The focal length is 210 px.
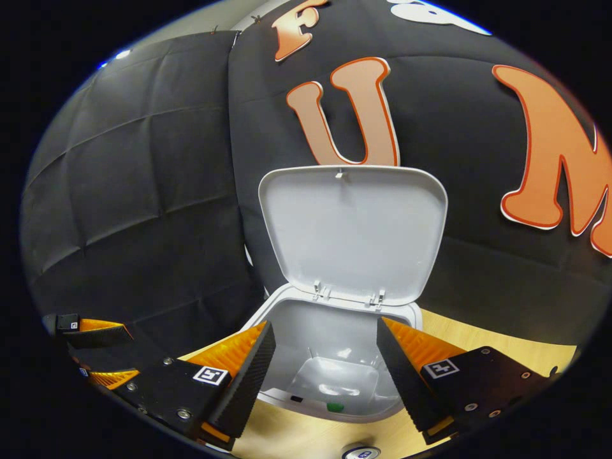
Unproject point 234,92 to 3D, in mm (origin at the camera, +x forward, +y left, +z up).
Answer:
(657, 315, 667)

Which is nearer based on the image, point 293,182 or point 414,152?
point 293,182

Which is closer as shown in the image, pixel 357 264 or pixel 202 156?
pixel 357 264

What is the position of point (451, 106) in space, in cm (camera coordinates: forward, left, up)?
(25.2, -27.3, 27.4)

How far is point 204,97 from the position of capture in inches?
24.80

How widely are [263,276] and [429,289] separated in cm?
82.3

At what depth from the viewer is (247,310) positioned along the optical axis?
103.4 cm

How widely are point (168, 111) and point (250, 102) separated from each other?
0.348 metres

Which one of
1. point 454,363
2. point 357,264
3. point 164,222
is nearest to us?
point 454,363

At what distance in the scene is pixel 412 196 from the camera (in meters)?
0.212

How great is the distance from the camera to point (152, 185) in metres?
0.608

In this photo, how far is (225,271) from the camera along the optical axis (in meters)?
0.912

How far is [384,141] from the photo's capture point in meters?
0.380

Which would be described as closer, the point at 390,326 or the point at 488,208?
the point at 390,326

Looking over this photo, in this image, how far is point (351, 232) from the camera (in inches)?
10.74

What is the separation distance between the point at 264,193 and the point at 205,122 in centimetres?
69.1

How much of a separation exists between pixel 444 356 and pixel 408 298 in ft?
0.743

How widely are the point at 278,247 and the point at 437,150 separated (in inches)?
15.10

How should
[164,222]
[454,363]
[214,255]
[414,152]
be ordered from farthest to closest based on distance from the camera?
[214,255] > [164,222] > [414,152] > [454,363]

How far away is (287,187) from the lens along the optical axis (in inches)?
11.00

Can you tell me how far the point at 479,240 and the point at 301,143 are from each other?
0.573 meters

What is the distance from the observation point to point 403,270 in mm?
265

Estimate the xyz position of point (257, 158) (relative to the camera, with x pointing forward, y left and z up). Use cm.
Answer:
(74.0, 18.9, 31.0)
